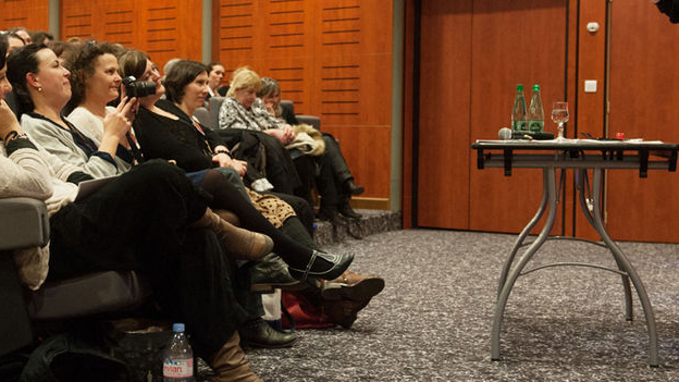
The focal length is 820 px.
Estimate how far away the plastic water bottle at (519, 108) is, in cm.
278.7
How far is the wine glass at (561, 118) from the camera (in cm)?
280.7
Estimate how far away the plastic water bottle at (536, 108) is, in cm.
289.0
